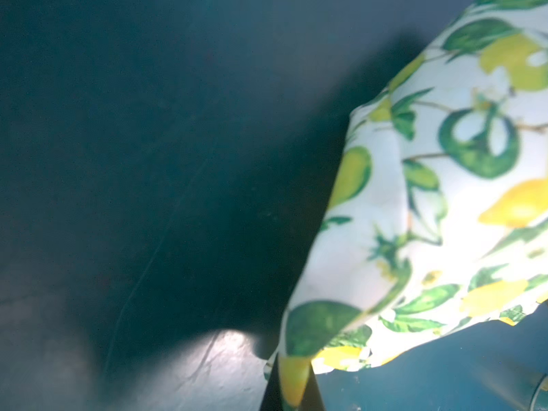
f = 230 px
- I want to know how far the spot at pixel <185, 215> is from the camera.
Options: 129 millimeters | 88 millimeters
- 88 millimeters
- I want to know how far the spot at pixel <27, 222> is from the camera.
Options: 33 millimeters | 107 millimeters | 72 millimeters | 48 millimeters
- 72 millimeters
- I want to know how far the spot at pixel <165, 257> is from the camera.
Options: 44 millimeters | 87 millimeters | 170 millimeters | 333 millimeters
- 87 millimeters
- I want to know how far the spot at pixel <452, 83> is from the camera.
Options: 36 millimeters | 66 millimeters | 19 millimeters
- 66 millimeters
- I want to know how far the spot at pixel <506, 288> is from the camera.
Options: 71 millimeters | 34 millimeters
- 71 millimeters
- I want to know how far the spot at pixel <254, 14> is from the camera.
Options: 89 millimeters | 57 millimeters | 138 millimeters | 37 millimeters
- 89 millimeters
